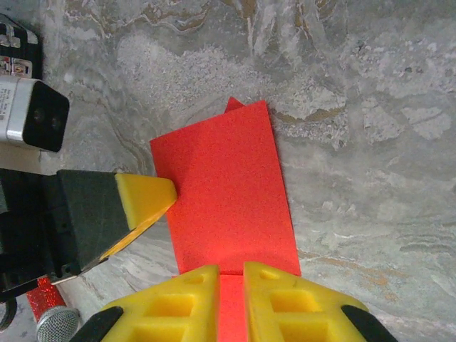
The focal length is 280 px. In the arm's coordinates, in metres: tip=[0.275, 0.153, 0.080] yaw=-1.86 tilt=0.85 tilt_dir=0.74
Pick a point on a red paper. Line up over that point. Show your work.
Red paper: pixel (229, 219)
Where the gripper would land: (321, 235)
Gap right in the picture ≈ -0.059 m
Gap up in the picture ≈ 0.001 m
Picture right, in the arm's axes = (cos(yaw), sin(yaw)) = (cos(-1.86), sin(-1.86)) = (-0.285, -0.958)
Picture up, in the arm's axes = (-sin(yaw), cos(yaw)) = (0.958, -0.285)
Move = gap right · picture right + gap up · picture up = -0.059 · (-0.285, -0.958) + 0.001 · (0.958, -0.285) = (0.018, 0.056) m
New position = tip + move = (0.275, 0.153) + (0.018, 0.056) = (0.293, 0.209) m
Distance to move = √(0.018² + 0.056²) = 0.059 m
Already lined up (within 0.02 m)? 0.059 ≥ 0.02, so no
